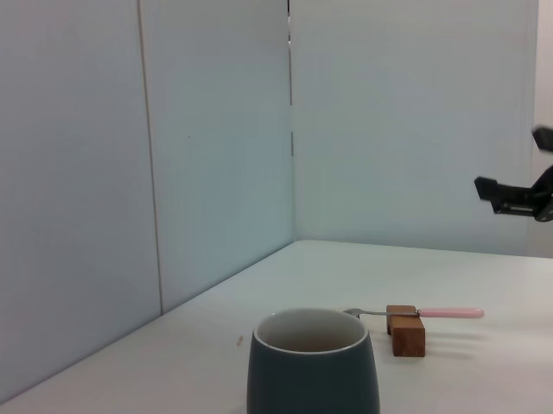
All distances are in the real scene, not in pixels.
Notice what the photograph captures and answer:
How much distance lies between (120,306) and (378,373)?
11.19 inches

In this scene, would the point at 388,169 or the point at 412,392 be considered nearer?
the point at 412,392

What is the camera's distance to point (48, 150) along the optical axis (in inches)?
19.08

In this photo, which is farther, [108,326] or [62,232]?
[108,326]

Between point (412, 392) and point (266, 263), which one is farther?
point (266, 263)

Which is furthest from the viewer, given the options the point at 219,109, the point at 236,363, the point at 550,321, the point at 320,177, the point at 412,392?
the point at 320,177

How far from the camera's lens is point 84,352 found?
1.755ft

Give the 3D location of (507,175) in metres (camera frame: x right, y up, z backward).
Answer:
(0.385, 0.055, -0.864)

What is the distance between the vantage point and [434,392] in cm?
44.9

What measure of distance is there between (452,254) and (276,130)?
14.34 inches

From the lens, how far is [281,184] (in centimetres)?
95.7

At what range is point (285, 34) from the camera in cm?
94.3

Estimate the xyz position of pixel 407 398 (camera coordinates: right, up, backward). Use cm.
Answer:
(11.4, -15.8, -44.2)

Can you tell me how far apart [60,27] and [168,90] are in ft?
0.548

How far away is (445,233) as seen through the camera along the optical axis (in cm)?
91.8

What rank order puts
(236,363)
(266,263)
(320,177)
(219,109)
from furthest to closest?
(320,177), (266,263), (219,109), (236,363)

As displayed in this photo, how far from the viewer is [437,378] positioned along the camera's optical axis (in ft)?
1.555

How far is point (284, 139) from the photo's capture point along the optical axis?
37.99 inches

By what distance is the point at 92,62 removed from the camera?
0.530m

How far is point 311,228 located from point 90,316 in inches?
21.51

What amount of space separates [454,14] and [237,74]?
0.364 meters

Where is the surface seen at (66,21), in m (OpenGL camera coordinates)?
(-0.191, 0.176, -0.498)

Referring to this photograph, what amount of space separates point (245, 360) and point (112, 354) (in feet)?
0.461
